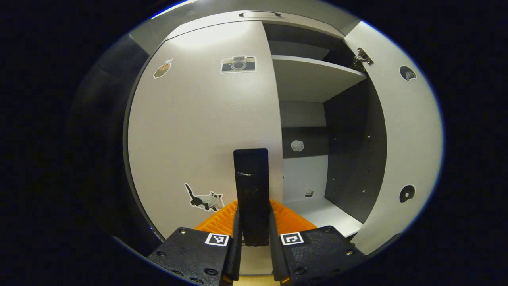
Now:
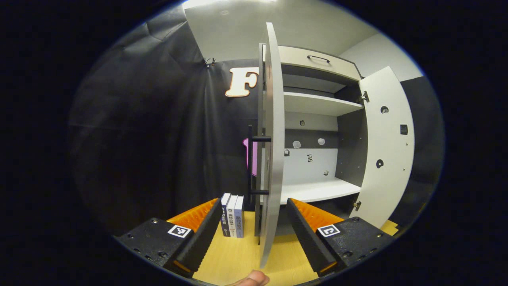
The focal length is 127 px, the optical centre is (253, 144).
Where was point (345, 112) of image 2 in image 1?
[337, 91]
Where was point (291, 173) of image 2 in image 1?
hidden
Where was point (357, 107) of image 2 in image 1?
[356, 77]
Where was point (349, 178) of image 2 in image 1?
[348, 205]
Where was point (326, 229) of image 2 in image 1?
on the gripper
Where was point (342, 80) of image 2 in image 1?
[321, 42]
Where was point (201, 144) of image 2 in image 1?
hidden
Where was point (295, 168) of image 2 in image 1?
hidden
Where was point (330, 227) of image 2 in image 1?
on the gripper
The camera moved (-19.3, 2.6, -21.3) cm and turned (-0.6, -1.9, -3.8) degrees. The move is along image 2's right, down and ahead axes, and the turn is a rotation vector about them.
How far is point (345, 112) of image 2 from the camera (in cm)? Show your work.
Match in image 1: (337, 91)
Lens distortion: too large to triangulate
Estimated depth: about 47.6 cm
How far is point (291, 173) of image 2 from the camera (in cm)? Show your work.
Match in image 1: hidden, so can't triangulate
Estimated depth: about 66.1 cm
